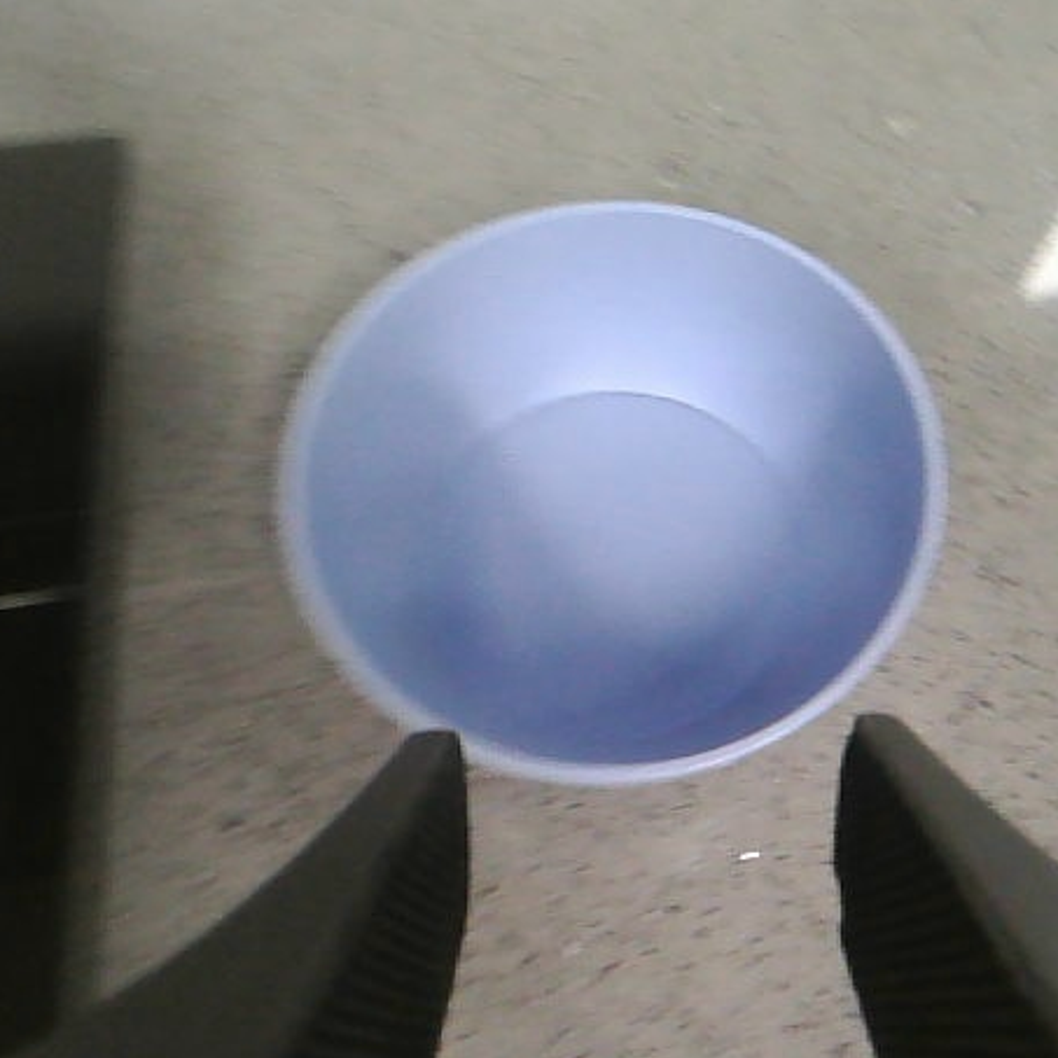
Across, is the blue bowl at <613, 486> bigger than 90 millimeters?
yes
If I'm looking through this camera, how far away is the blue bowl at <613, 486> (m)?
0.327
